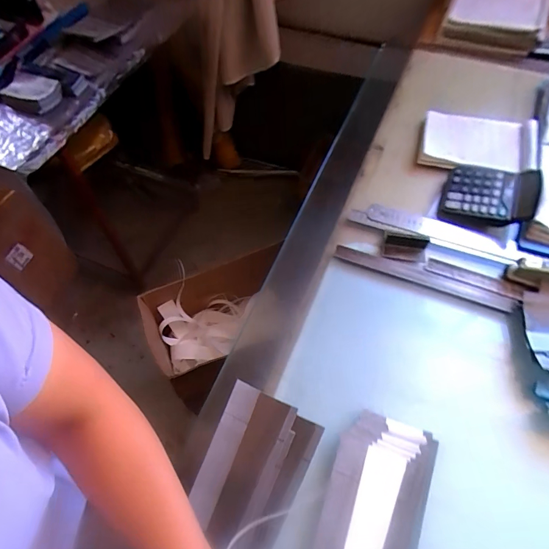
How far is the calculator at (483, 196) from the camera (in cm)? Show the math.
Endpoints: (441, 193), (540, 198)
Actual size ≈ 18.0 cm
Size in the image = sqrt((540 - 441)^2 + (198 - 193)^2) = 99 px
Focal length ≈ 360 px
Depth = focal length * actual size / size in the image = 360 * 18.0 / 99 = 65.5 cm
